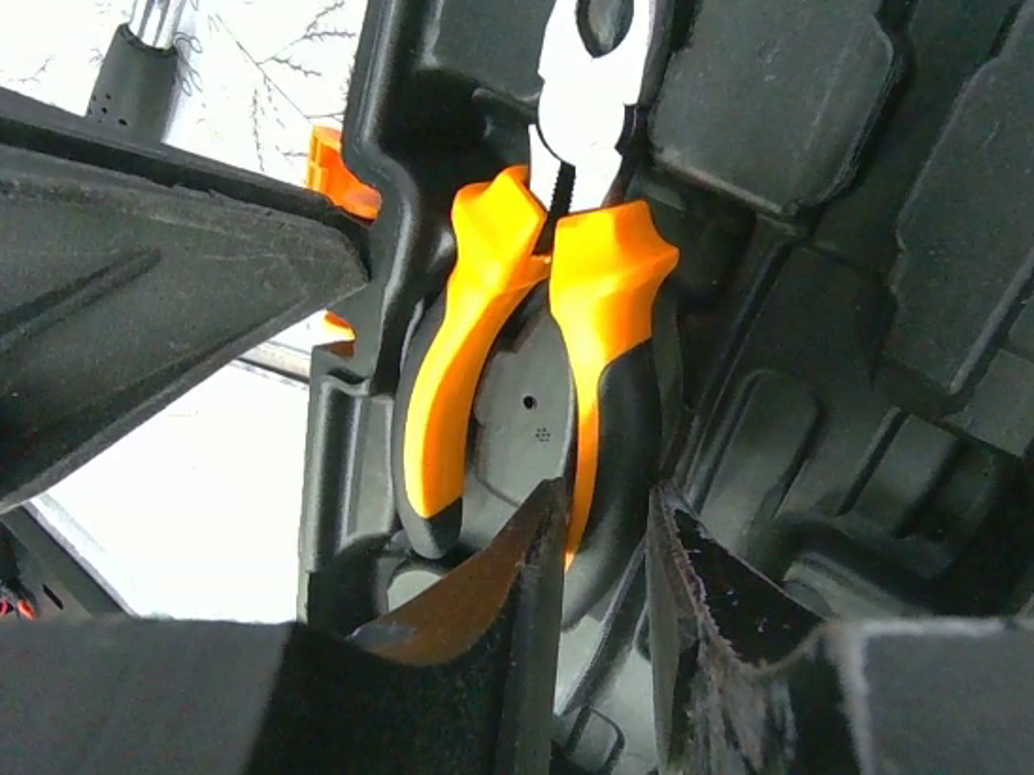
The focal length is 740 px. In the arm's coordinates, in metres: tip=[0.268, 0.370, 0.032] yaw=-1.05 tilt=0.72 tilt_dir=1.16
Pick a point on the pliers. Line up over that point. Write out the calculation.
Pliers: at (606, 263)
Spot straight below the gripper: (607, 494)
Error right in the picture ~ 0.007 m
Error up in the picture ~ 0.048 m
Picture right, in the arm's axes = (cos(yaw), sin(yaw)) = (cos(-1.05), sin(-1.05)) = (0.498, -0.867)
Picture up, in the arm's axes = (-sin(yaw), cos(yaw)) = (0.867, 0.498)
Move = error right * picture right + error up * picture up = 0.007 * (0.498, -0.867) + 0.048 * (0.867, 0.498) = (0.045, 0.018) m
New position = tip + move = (0.268, 0.370) + (0.045, 0.018) = (0.313, 0.388) m
Length of the move = sqrt(0.045**2 + 0.018**2) = 0.048 m
Lined up before the move (within 0.02 m)? 0.048 >= 0.02, so no
